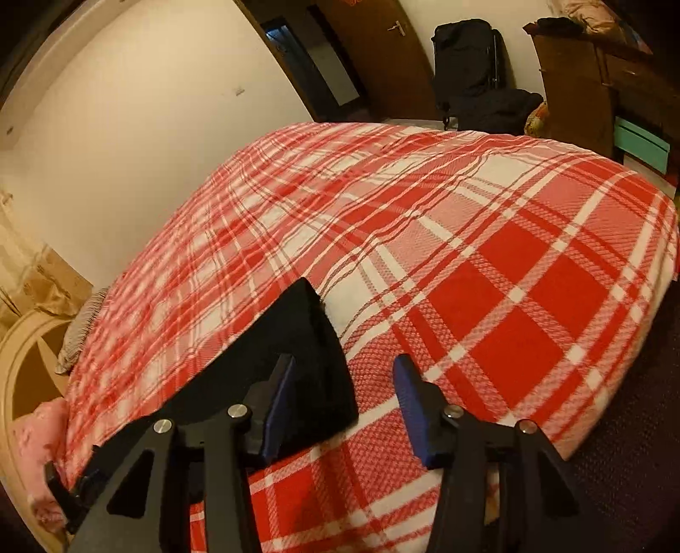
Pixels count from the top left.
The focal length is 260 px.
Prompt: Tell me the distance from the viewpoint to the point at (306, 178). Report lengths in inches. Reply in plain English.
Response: The camera sees the point at (306, 178) at a depth of 19.1 in.

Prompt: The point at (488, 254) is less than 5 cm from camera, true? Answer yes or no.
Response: No

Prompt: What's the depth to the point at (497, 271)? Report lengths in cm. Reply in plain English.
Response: The point at (497, 271) sits 11.4 cm from the camera.

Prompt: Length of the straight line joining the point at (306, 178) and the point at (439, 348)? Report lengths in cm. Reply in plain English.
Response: The distance of the point at (306, 178) from the point at (439, 348) is about 46.6 cm.

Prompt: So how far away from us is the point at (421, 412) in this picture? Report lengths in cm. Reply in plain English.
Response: Seen from the camera, the point at (421, 412) lies at a depth of 7.8 cm.

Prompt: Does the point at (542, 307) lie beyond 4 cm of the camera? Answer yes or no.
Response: Yes

